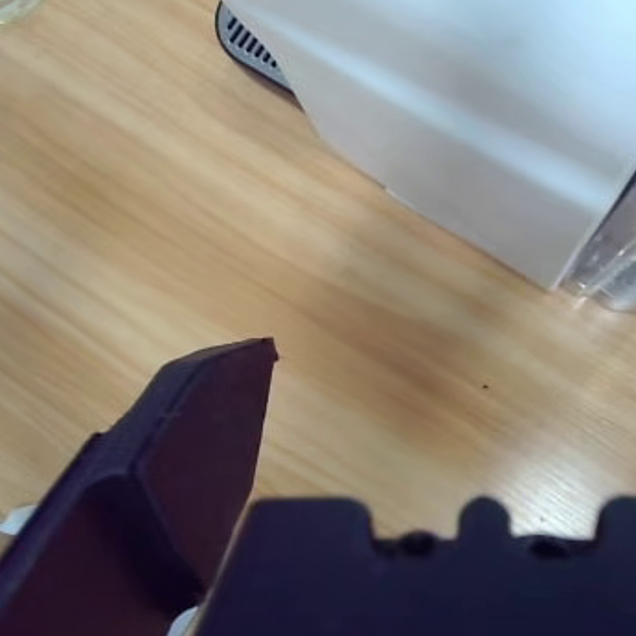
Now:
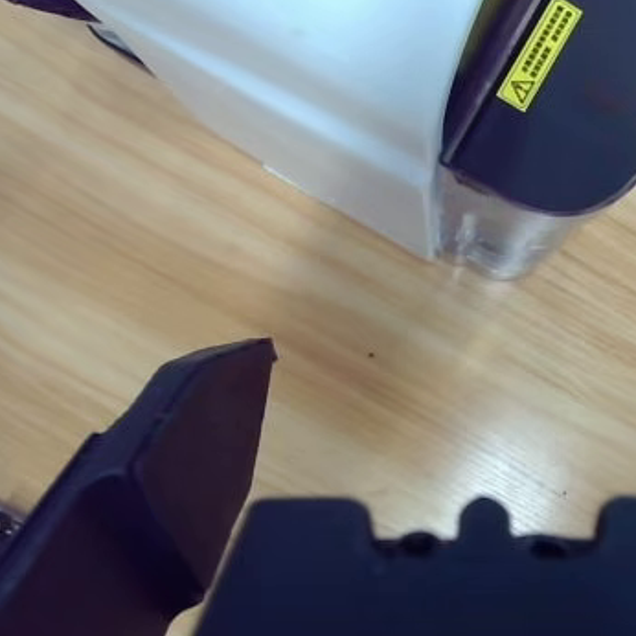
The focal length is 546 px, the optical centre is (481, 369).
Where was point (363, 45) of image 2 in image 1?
[586, 54]
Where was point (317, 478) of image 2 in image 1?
[425, 516]
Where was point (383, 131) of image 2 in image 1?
[576, 151]
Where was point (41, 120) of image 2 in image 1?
[166, 138]
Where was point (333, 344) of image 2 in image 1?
[448, 374]
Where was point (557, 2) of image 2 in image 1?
out of view
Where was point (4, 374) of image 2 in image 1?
[115, 392]
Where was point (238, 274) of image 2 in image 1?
[354, 299]
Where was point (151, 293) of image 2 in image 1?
[267, 315]
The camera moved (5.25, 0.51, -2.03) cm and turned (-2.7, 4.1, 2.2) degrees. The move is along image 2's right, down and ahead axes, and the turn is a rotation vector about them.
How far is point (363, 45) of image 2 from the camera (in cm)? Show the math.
In image 1: (586, 54)
Lens distortion: small
Corrected for the turn = (586, 54) rotated by (2.7, -4.1, -2.2) degrees = (536, 19)
Shift in x = 536 - 363 = 173 px
Pixels from centre = 536 - 481 = 55 px
Depth = (focal length · move right - pixels from centre · move ahead) / shift = (546 · 5.25 - 55 · (-2.03)) / 173 = (2866.5 - (-111.65)) / 173 = 2978.15 / 173 = 17.2 cm
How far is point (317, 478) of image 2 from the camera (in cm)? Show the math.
In image 1: (425, 516)
Lens distortion: small
Corrected for the turn = (425, 516) rotated by (2.7, -4.1, -2.2) degrees = (391, 493)
Shift in x = 391 - 317 = 74 px
Pixels from centre = 391 - 481 = -90 px
Depth = (focal length · move right - pixels from centre · move ahead) / shift = (546 · 5.25 - (-90) · (-2.03)) / 74 = (2866.5 - 182.7) / 74 = 2683.8 / 74 = 36.3 cm
